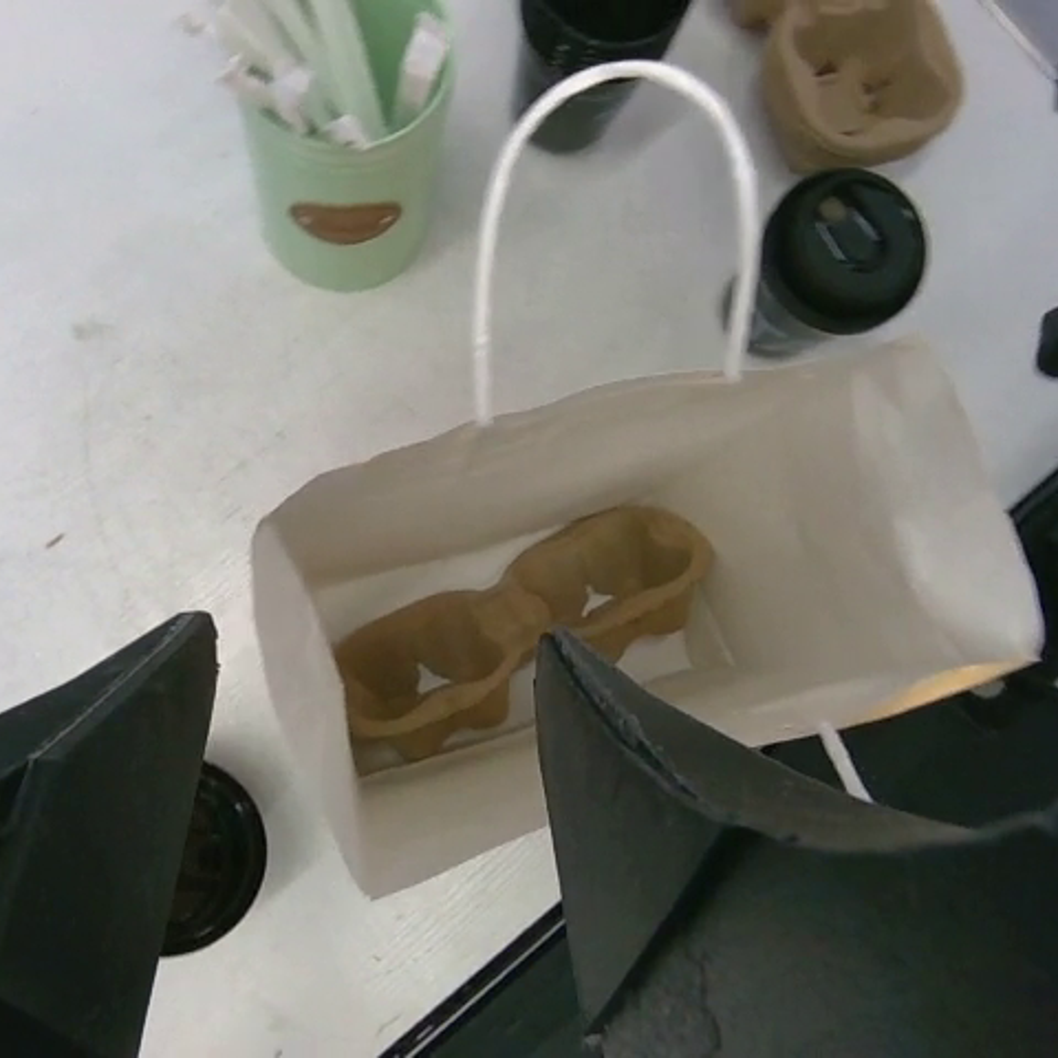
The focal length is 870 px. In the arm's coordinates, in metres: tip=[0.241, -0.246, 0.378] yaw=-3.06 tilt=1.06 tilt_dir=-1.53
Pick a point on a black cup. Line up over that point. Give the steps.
Black cup: at (569, 34)
Where the gripper would land: (354, 671)
Gap right in the image ≈ 0.102 m
Gap up in the image ≈ 0.319 m
Image right, in the arm's axes = (cos(yaw), sin(yaw)) = (cos(-3.06), sin(-3.06)) = (-0.997, -0.082)
Image up, in the arm's axes = (-sin(yaw), cos(yaw)) = (0.082, -0.997)
Move = gap right * image right + gap up * image up = 0.102 * (-0.997, -0.082) + 0.319 * (0.082, -0.997) = (-0.076, -0.326) m
New position = tip + move = (0.241, -0.246) + (-0.076, -0.326) = (0.165, -0.572) m
Length of the move = sqrt((-0.076)^2 + (-0.326)^2) = 0.335 m
Lined up before the move (within 0.02 m)? 0.335 >= 0.02, so no
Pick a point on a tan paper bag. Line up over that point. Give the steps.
Tan paper bag: at (869, 589)
Where the gripper would land: (354, 671)
Gap right in the image ≈ 0.190 m
Gap up in the image ≈ 0.029 m
Image right, in the arm's axes = (cos(yaw), sin(yaw)) = (cos(-3.06), sin(-3.06)) = (-0.997, -0.082)
Image up, in the arm's axes = (-sin(yaw), cos(yaw)) = (0.082, -0.997)
Move = gap right * image right + gap up * image up = 0.190 * (-0.997, -0.082) + 0.029 * (0.082, -0.997) = (-0.187, -0.044) m
New position = tip + move = (0.241, -0.246) + (-0.187, -0.044) = (0.054, -0.290) m
Length of the move = sqrt((-0.187)^2 + (-0.044)^2) = 0.192 m
Lined up before the move (within 0.02 m)? 0.192 >= 0.02, so no
